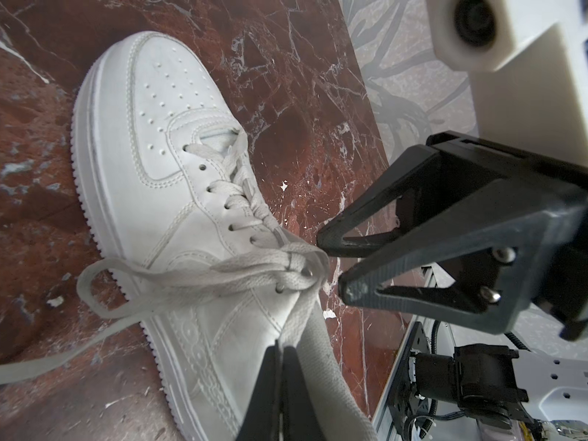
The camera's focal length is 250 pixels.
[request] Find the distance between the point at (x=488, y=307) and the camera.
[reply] 115 mm.
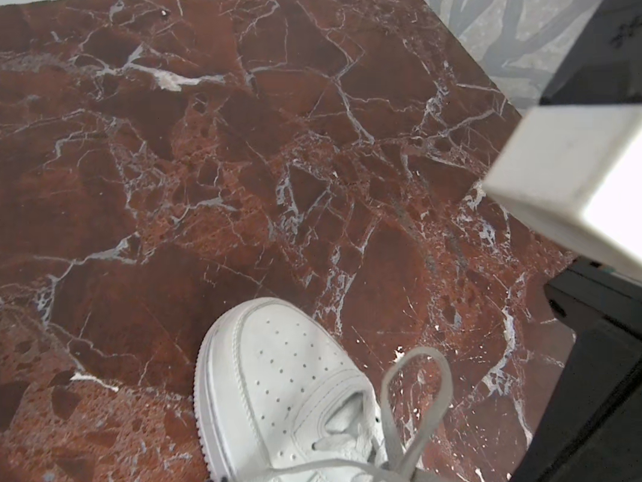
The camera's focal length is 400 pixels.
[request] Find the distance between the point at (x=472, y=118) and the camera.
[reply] 541 mm.
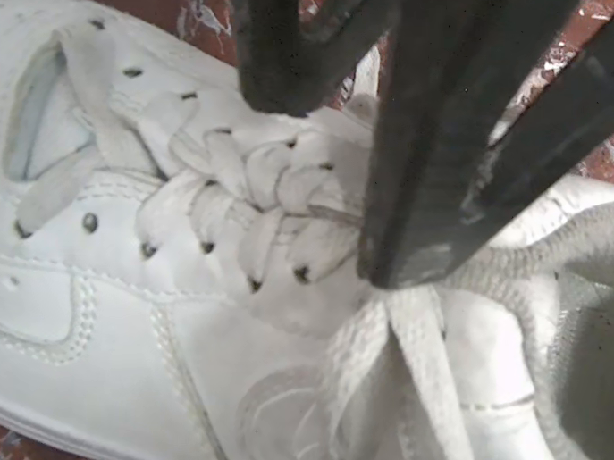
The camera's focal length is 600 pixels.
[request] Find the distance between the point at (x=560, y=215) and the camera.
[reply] 100 mm.
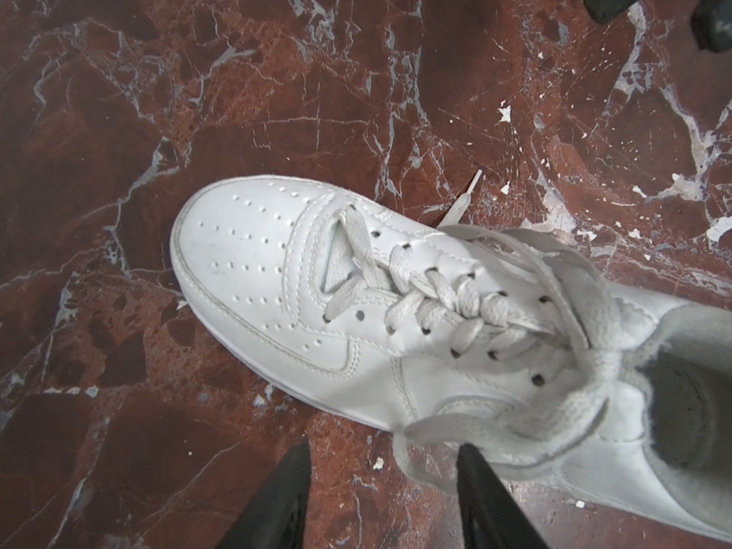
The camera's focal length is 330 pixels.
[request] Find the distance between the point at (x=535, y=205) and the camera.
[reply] 205 mm.
